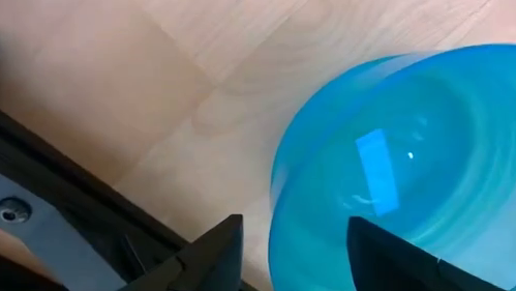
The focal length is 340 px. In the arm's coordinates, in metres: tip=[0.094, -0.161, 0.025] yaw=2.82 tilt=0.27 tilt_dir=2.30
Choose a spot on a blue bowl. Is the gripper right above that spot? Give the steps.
Blue bowl: at (433, 146)
Where the gripper would land: (266, 175)
Error right in the picture: about 0.069 m
Error up in the picture: about 0.012 m
Picture right, in the arm's axes = (cos(yaw), sin(yaw)) = (cos(2.82), sin(2.82)) = (-0.949, 0.316)
Picture up, in the arm's axes = (-sin(yaw), cos(yaw)) = (-0.316, -0.949)
Move = error right * picture right + error up * picture up = 0.069 * (-0.949, 0.316) + 0.012 * (-0.316, -0.949) = (-0.069, 0.010) m
Target = tip + move = (0.094, -0.161) + (-0.069, 0.010) = (0.025, -0.151) m
Distance to move = sqrt((-0.069)^2 + 0.010^2) = 0.070 m
Lined up (within 0.02 m)? 0.070 >= 0.02, so no
